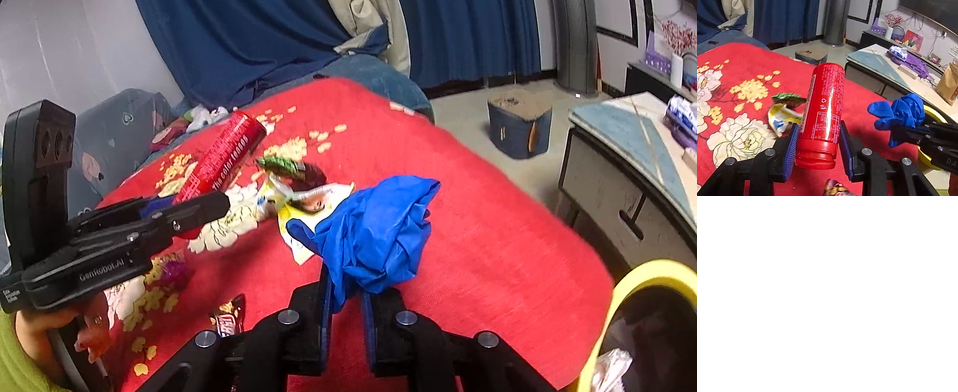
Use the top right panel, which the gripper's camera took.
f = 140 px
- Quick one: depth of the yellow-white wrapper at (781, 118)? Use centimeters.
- Estimated at 19.6 centimeters.
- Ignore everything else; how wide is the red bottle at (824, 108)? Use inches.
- About 1.2 inches.
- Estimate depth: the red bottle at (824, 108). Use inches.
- Approximately 4.2 inches.
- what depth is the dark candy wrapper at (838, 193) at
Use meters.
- Depth: 0.124 meters.
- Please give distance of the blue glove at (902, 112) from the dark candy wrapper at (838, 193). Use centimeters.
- The distance is about 12.4 centimeters.
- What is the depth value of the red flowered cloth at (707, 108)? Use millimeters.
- Approximately 201 millimeters.
